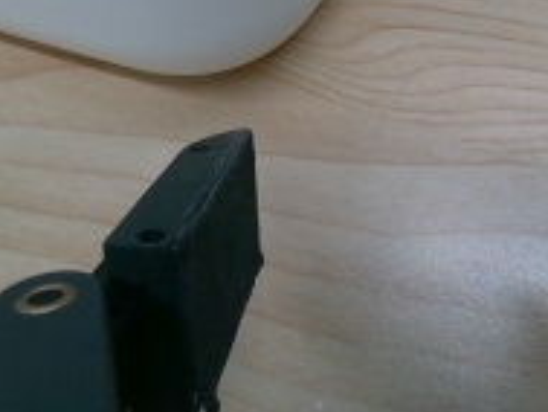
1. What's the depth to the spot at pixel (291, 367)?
11.9 cm from the camera.
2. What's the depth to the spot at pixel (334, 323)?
12.2 cm from the camera.
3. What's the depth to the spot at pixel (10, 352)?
6.6 cm from the camera.
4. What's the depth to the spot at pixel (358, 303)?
12.2 cm from the camera.
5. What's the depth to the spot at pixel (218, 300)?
8.7 cm from the camera.
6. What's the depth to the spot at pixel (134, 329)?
7.8 cm from the camera.
